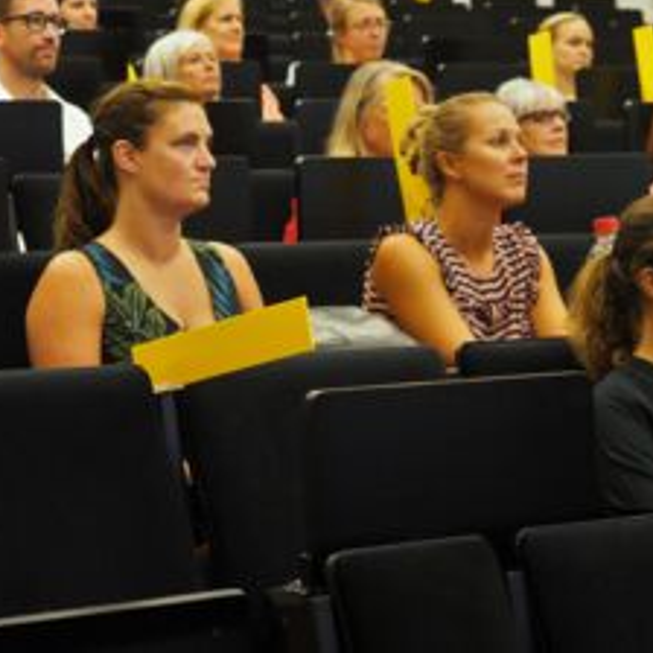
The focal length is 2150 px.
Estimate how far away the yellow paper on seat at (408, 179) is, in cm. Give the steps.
Edges: (401, 75), (413, 223)
True span: about 25.7 cm
Span in the image = sqrt((413 - 401)^2 + (223 - 75)^2) = 148 px
Depth = focal length * true span / span in the image = 2150 * 25.7 / 148 = 373.3 cm
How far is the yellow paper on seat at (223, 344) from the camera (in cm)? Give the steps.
Edges: (140, 367), (312, 318)
True span: about 18.8 cm
Span in the image = sqrt((312 - 140)^2 + (367 - 318)^2) = 179 px
Depth = focal length * true span / span in the image = 2150 * 18.8 / 179 = 225.8 cm
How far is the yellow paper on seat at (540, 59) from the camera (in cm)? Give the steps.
Edges: (541, 31), (545, 84)
True span: about 13.0 cm
Span in the image = sqrt((545 - 541)^2 + (84 - 31)^2) = 53 px
Depth = focal length * true span / span in the image = 2150 * 13.0 / 53 = 527.4 cm
